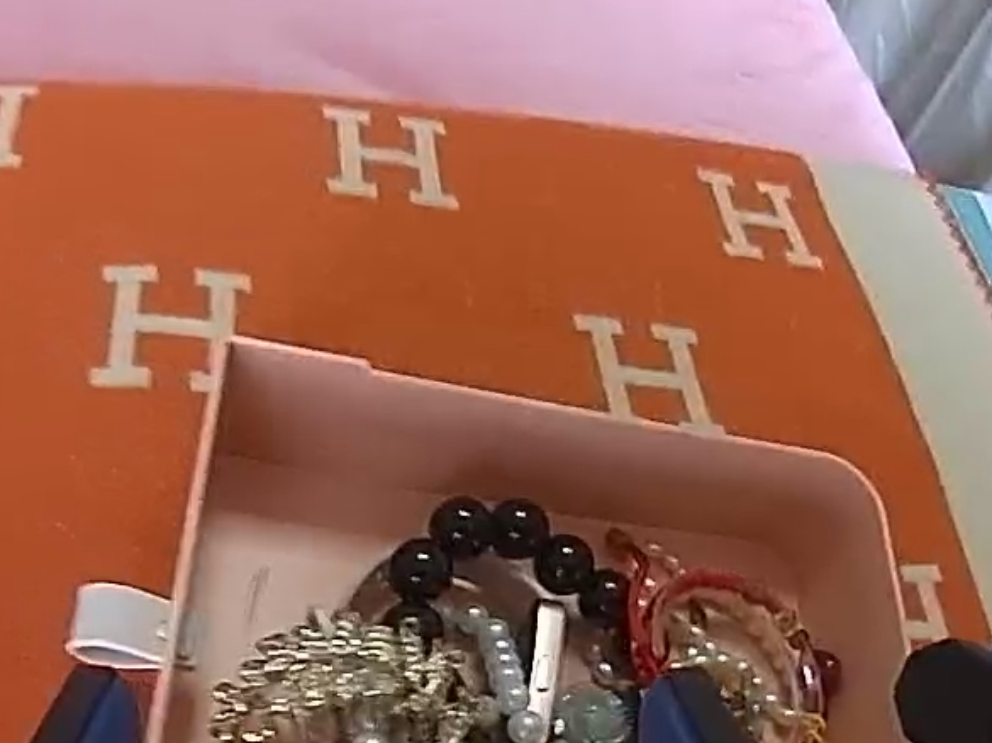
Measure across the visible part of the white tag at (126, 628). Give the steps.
Physical size ≈ 2.5 cm
Edges: (71, 618), (173, 637)
Apparent size = √((173 − 71)² + (637 − 618)²) = 104 px
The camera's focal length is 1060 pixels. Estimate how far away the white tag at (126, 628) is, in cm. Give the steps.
Distance = focal length × physical size / apparent size = 1060 × 2.5 / 104 = 25.5 cm
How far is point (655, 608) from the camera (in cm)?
28.5
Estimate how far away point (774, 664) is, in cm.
29.0
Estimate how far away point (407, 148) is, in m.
0.41
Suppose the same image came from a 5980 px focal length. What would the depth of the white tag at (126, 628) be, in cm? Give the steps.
Distance = focal length × physical size / apparent size = 5980 × 2.5 / 104 = 143.8 cm
